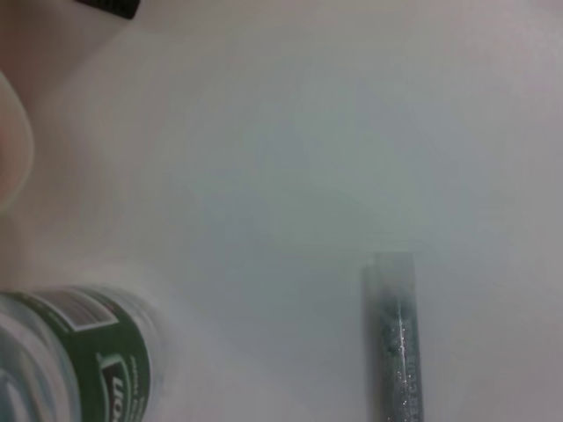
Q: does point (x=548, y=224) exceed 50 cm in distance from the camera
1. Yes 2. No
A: 2
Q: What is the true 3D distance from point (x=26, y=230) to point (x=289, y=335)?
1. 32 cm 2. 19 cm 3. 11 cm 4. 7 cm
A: 3
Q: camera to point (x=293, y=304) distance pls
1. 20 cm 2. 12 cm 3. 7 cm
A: 1
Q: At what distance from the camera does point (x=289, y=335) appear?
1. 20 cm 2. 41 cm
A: 1
